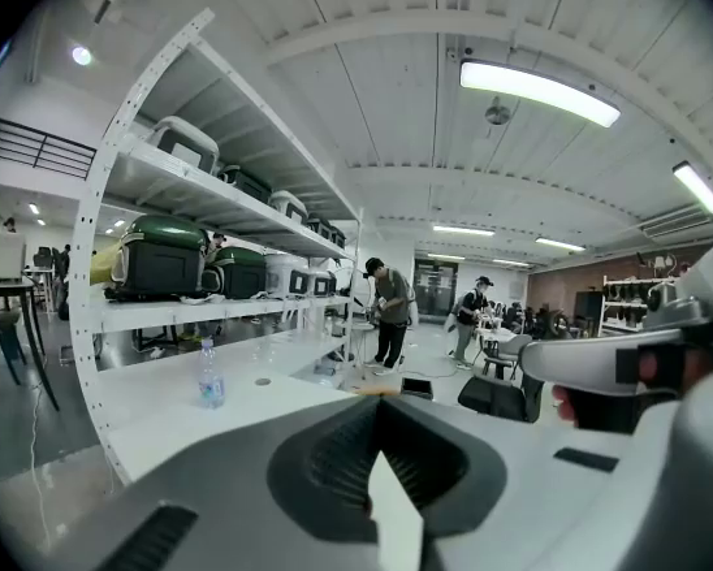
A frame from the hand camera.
Depth of the spot at pixel column 509, row 294 from the viewer? Answer in cm. Reply in plain English.
The scene depth at the spot at pixel column 509, row 294 is 479.0 centimetres.
How far away does the spot at pixel column 305, row 169 sit from the point where this was shot? Answer in cm. Reply in plain English.
The scene depth at the spot at pixel column 305, row 169 is 115.3 centimetres.
Q: distance between the spot at pixel column 501, row 273 and the spot at pixel column 509, row 294? Answer in cm. Reply in plain English.
The straight-line distance between the spot at pixel column 501, row 273 and the spot at pixel column 509, row 294 is 66.7 centimetres.
Does the spot at pixel column 538, row 397 appear closer to the camera than the spot at pixel column 501, row 273 in this picture? Answer yes or no.
yes
Tell me the distance from the viewpoint to the spot at pixel column 206, row 398. Answer in cm. Reply in plain English.
The estimated depth of the spot at pixel column 206, row 398 from the camera is 42.4 centimetres.
